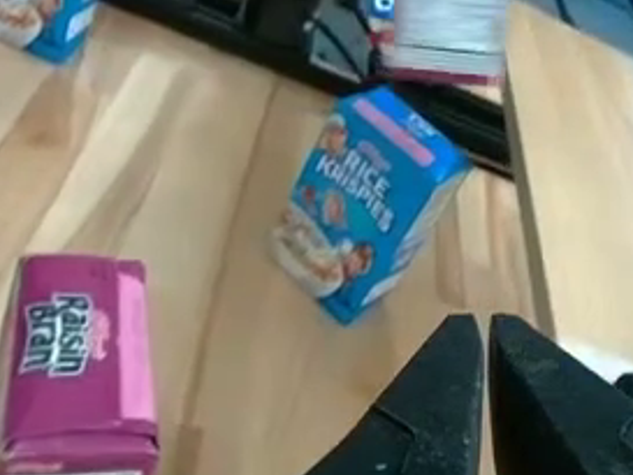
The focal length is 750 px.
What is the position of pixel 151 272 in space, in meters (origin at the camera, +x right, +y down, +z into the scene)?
(-0.089, 0.019, 0.433)

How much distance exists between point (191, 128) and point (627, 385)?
15.04 inches

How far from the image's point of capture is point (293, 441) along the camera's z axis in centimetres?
38.7

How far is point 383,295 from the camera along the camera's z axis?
1.607ft

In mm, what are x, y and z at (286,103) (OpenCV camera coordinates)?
(-22, -108, 612)

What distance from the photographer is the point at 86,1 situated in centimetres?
52.0

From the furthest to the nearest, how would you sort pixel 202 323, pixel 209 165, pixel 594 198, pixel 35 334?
pixel 209 165, pixel 202 323, pixel 594 198, pixel 35 334

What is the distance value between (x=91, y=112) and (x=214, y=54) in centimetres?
14.2

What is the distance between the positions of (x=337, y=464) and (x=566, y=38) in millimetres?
539

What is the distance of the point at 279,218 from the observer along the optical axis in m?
0.505

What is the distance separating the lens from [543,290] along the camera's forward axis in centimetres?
30.7

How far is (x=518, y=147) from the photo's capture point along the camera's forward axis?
39.5 cm

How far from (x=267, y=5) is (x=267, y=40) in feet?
0.092

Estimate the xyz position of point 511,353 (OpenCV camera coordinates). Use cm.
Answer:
(2.3, 1.4, 8.8)

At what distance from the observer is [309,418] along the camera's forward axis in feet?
1.316

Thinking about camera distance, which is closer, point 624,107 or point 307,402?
point 307,402

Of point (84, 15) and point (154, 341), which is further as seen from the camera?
point (84, 15)

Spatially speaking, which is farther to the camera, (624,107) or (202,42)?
(202,42)

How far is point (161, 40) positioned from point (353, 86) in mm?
157

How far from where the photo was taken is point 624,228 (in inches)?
14.51

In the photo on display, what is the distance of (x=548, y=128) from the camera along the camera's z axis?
41.7 cm

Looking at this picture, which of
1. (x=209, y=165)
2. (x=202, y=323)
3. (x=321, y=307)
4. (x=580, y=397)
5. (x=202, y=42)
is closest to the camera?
(x=580, y=397)

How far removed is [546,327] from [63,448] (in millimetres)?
178
